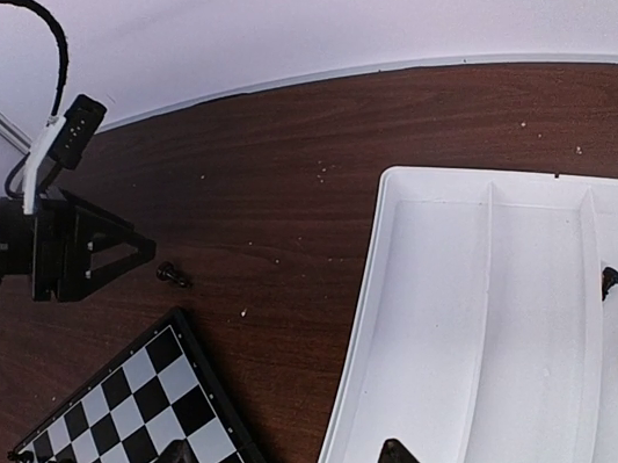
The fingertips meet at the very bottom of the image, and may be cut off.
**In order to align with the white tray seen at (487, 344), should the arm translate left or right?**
For the white tray seen at (487, 344), it's right.

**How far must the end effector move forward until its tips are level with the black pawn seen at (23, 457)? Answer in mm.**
Looks like 142mm.

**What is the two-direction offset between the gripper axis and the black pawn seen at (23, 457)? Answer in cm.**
To center the black pawn seen at (23, 457) on the tool axis, the gripper moves 27.6cm to the left and 24.6cm down.

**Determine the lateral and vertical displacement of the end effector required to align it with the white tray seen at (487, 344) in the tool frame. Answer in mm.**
Move the gripper 142mm to the right and 68mm down.

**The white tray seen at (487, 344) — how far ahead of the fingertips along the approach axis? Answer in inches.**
Still 5.2in.

